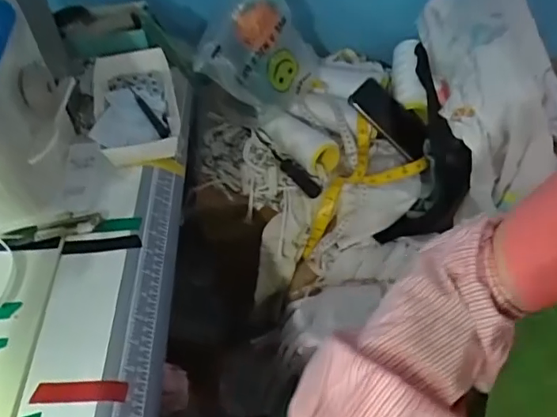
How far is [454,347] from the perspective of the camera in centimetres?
38.0

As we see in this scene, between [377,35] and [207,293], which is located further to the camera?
[207,293]

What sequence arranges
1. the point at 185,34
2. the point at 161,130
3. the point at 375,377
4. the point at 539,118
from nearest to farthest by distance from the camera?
the point at 375,377
the point at 161,130
the point at 539,118
the point at 185,34

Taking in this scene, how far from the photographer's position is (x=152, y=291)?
511 mm

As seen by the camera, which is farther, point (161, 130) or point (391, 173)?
point (391, 173)

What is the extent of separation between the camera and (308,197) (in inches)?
32.22

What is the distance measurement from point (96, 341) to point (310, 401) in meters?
0.197

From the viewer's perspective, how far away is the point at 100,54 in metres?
0.723

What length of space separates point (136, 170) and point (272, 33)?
0.336 m

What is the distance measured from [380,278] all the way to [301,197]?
173 mm

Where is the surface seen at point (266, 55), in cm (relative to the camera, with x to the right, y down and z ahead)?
(-1.8, -22.9, 78.8)

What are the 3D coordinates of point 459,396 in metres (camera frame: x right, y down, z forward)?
(0.130, 0.135, 0.377)

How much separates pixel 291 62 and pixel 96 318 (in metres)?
0.512

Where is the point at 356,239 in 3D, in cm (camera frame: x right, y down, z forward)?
(13.0, 5.2, 87.8)

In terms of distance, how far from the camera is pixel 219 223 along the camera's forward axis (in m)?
0.851

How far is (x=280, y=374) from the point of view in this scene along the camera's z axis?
2.554 ft

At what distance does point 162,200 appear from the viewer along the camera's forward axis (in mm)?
586

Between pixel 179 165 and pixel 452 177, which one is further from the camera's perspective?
pixel 452 177

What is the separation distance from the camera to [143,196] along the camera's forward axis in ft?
1.915

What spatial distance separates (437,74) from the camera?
83.5cm

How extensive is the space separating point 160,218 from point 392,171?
39.4 centimetres

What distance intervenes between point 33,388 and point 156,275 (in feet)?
0.477

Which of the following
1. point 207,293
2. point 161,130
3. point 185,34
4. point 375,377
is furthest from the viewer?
point 207,293
